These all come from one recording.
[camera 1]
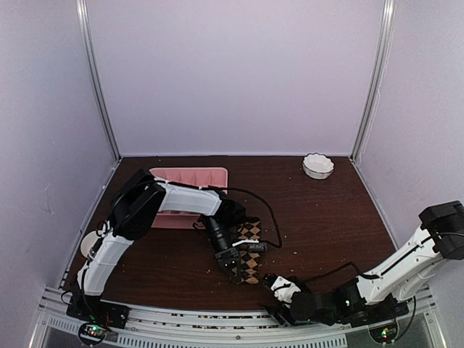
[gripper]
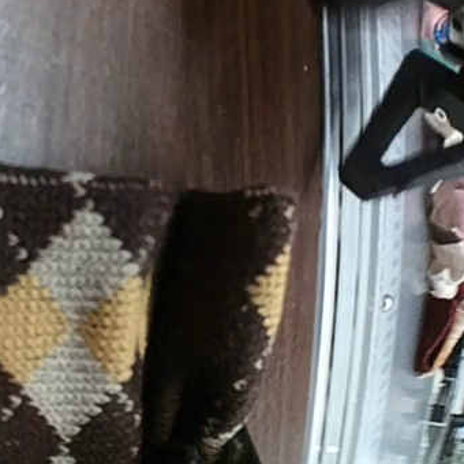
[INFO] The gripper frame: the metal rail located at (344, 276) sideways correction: Right 5.7 centimeters
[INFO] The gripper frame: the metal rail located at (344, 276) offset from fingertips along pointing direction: 9.6 centimeters
